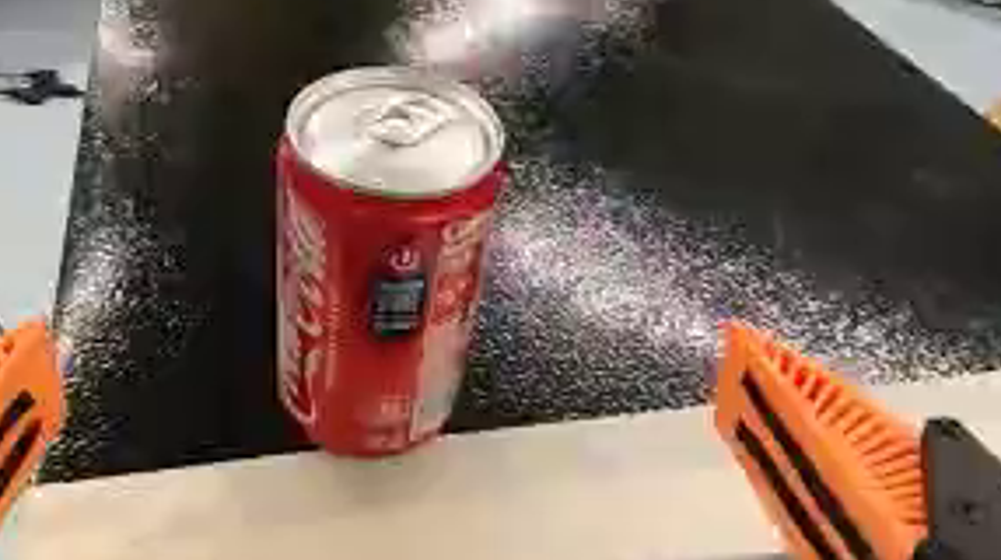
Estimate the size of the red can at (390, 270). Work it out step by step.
True size ~ 11.4 cm
Edge pixels: (390, 68), (390, 453)
Size in pixels = 453 - 68 = 385 px
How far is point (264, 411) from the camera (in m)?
0.28
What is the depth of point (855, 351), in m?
0.31
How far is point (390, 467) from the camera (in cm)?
25.7
